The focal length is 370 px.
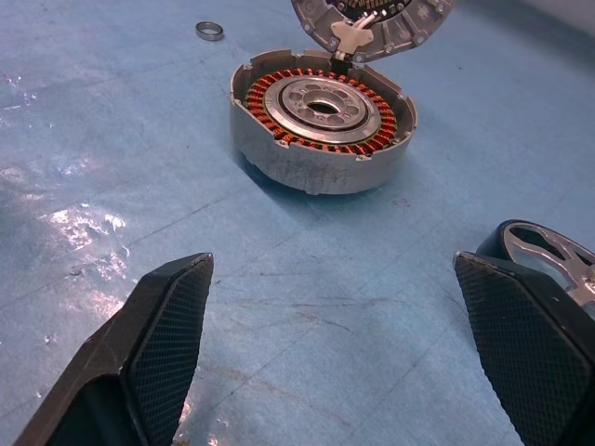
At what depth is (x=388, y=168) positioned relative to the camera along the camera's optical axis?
0.19m

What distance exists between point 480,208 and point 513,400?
0.16 metres

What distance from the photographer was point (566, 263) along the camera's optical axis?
157 mm

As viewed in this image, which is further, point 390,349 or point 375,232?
point 375,232

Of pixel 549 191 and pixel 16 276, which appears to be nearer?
pixel 16 276

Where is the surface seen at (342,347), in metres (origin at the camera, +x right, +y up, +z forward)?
(0.020, -0.049, 0.147)

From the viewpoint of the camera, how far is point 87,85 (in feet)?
0.72

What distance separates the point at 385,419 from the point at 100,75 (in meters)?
0.24

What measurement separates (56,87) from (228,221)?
0.14 meters

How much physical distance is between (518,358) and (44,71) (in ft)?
0.90

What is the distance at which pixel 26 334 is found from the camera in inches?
4.97

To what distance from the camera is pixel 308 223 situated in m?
0.18

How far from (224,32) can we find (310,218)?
195 mm

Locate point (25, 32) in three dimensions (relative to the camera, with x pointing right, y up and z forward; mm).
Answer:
(-176, 127, 238)

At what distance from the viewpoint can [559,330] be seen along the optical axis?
2.52 inches

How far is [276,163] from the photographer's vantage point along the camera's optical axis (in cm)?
17.4

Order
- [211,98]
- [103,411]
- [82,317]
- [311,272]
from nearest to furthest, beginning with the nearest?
[103,411] < [82,317] < [311,272] < [211,98]

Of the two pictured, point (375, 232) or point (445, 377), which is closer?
point (445, 377)

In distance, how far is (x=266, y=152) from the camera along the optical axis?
174 mm

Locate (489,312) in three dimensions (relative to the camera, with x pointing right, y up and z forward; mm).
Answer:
(46, -21, 86)

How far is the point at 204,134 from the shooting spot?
0.21 metres

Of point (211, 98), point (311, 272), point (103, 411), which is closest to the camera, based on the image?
point (103, 411)

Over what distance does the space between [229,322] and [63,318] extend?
6.0 centimetres
